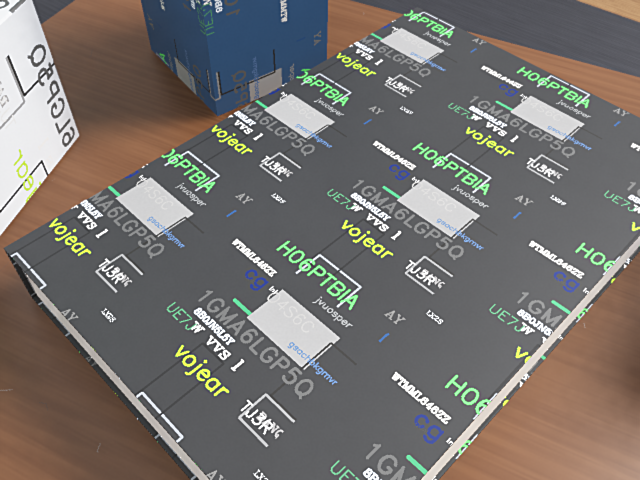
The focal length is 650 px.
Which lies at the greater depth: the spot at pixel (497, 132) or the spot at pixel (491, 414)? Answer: the spot at pixel (497, 132)
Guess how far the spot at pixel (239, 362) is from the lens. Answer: Approximately 207mm.
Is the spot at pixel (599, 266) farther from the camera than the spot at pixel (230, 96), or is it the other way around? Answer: The spot at pixel (230, 96) is further away.
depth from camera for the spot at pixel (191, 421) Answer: About 194mm from the camera.
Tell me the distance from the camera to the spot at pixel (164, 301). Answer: The camera is 221mm from the spot at pixel (164, 301).
